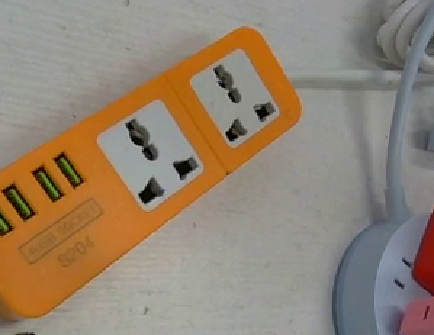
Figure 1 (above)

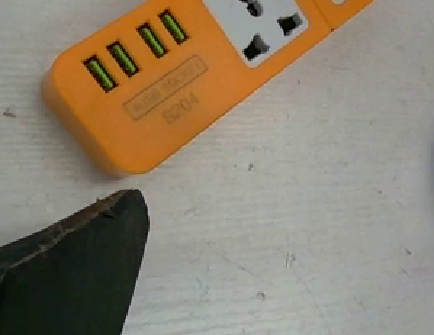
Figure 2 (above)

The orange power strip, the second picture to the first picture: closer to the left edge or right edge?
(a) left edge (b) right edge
(a) left edge
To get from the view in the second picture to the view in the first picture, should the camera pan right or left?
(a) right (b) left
(a) right
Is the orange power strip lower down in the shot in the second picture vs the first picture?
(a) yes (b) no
(b) no
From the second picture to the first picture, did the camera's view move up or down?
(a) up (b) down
(a) up
